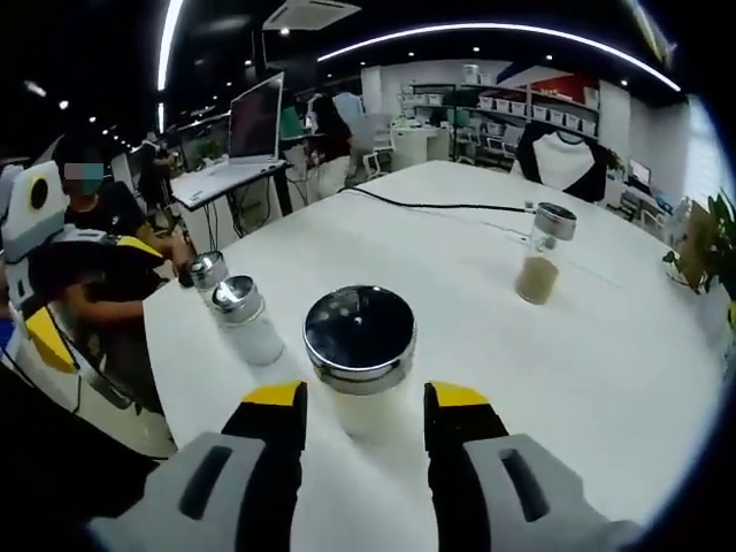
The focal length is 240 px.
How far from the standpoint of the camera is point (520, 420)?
153 millimetres

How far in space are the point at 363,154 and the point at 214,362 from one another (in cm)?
229.0

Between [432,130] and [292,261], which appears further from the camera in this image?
[432,130]

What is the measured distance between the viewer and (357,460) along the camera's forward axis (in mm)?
149

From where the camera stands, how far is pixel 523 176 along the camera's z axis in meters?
0.862

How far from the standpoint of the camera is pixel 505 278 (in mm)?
308

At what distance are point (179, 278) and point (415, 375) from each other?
0.419 m

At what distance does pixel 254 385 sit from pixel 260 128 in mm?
616

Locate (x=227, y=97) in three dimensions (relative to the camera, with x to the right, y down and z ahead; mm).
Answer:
(-2817, -3631, 3315)

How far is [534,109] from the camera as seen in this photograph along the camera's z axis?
275.4cm

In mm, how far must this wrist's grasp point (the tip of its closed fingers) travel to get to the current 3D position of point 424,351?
116

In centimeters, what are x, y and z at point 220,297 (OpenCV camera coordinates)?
(-12.8, 1.9, 18.5)

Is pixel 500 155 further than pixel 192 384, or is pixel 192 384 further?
pixel 500 155

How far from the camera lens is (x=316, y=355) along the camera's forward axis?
0.105 m

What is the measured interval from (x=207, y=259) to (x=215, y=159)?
2933 mm

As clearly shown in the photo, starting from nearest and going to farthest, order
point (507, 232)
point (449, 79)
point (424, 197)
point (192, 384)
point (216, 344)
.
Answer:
point (192, 384)
point (216, 344)
point (507, 232)
point (424, 197)
point (449, 79)

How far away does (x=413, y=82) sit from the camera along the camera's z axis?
4.111 metres

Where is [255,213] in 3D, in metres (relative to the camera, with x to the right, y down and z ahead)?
(-1.095, -0.619, 2.192)

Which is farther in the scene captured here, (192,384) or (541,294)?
(541,294)

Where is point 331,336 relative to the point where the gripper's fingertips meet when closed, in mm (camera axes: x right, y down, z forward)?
(-27, -26, -16)

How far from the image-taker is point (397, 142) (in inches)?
117.69

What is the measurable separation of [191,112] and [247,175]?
4997mm

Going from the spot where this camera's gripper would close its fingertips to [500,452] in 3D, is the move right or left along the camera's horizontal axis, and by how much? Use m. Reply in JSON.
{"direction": "right", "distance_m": 0.027}

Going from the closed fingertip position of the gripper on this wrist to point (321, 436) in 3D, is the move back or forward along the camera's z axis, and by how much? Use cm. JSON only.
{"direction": "forward", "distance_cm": 3.9}

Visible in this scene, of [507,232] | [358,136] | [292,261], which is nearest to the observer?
[292,261]

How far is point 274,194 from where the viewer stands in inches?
76.42

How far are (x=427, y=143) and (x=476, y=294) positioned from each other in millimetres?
3605
